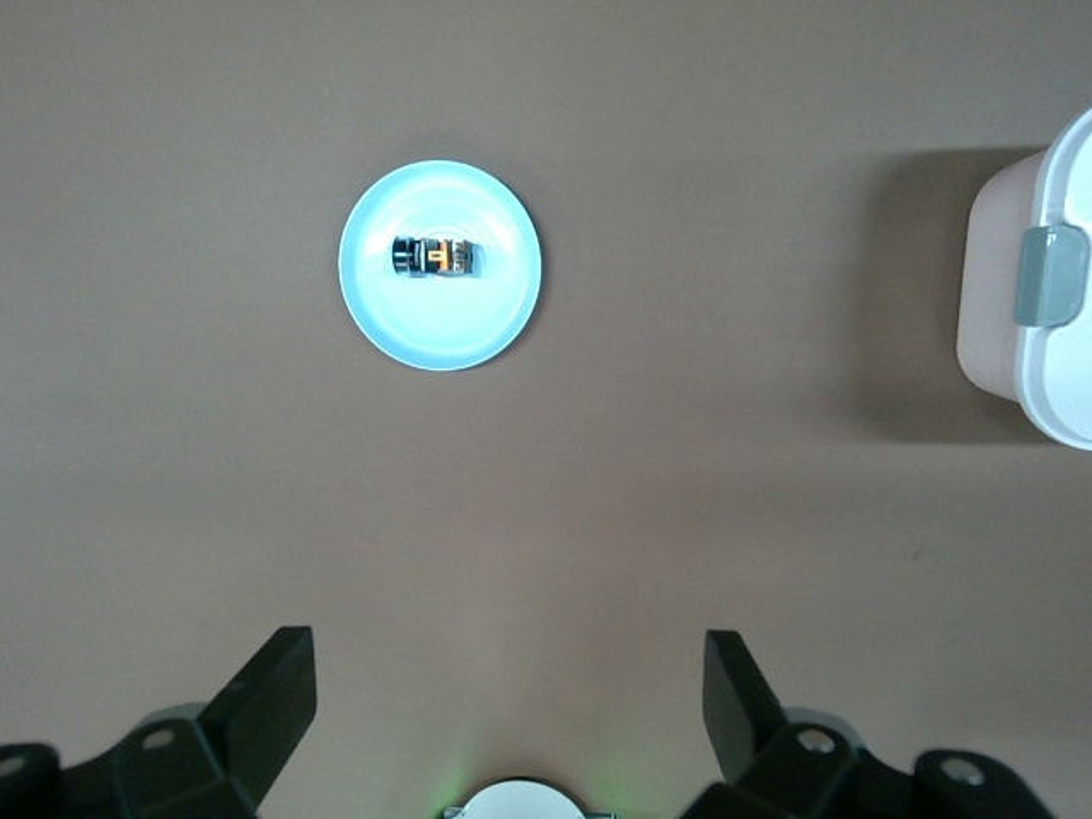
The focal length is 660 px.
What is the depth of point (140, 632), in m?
0.703
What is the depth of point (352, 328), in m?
0.627
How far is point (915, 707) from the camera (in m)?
0.658
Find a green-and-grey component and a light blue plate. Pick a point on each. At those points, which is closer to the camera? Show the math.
Green-and-grey component: at (1051, 280), depth: about 42.9 cm
Light blue plate: at (434, 323), depth: about 61.5 cm
Comparison: 42.9 < 61.5
Answer: green-and-grey component
